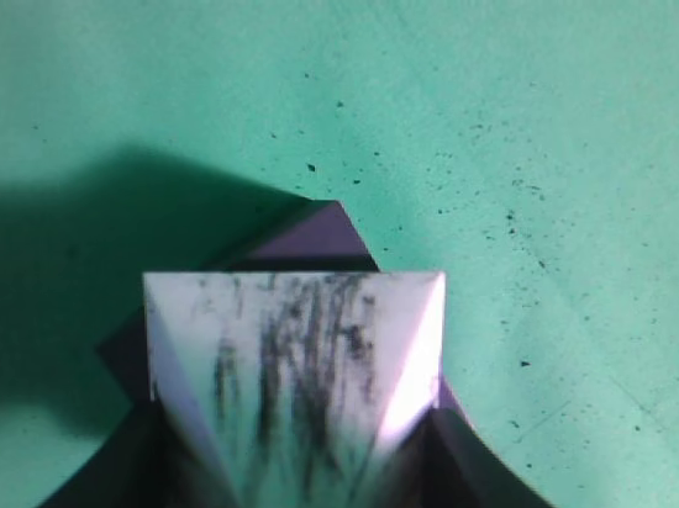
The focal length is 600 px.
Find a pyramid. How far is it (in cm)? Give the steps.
Pixel: (296, 379)
Edges: (174, 431), (419, 431)
Apparent size = 419 − 174 = 245 px
Real size ≈ 4.2 cm
Distance from the camera = focal length × real size ÷ apparent size = 600 × 4.2 ÷ 245 = 10.3 cm
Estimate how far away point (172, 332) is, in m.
0.10
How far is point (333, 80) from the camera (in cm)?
18.6
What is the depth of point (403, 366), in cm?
10.4
